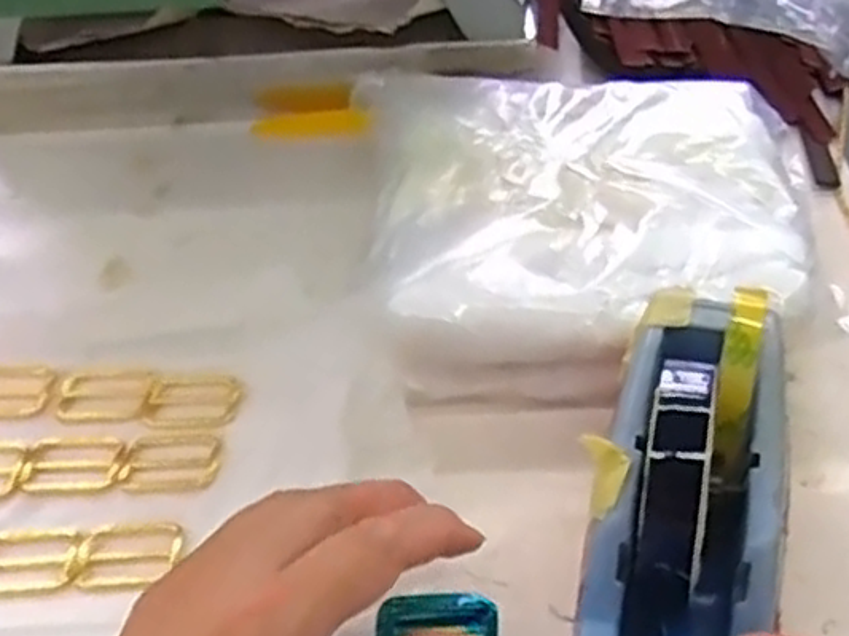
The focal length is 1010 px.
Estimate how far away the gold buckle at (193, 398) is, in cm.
51.5
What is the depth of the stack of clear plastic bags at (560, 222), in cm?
54.9
